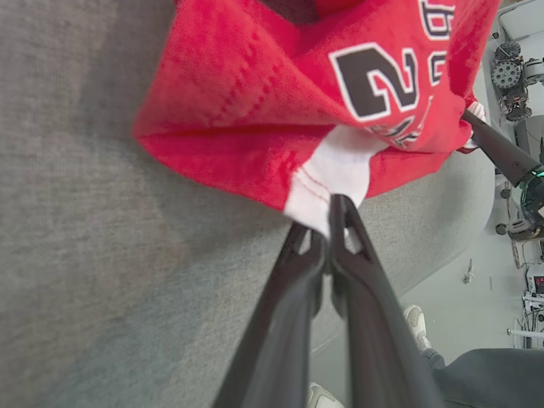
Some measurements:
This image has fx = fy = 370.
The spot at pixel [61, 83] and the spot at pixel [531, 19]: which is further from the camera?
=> the spot at pixel [531, 19]
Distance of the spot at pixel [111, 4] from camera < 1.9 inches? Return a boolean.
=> false
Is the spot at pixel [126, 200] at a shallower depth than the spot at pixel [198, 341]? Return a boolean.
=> true
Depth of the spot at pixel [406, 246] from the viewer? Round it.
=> around 10 inches
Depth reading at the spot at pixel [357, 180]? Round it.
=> around 4 inches
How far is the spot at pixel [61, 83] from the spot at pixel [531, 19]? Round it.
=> around 136 inches
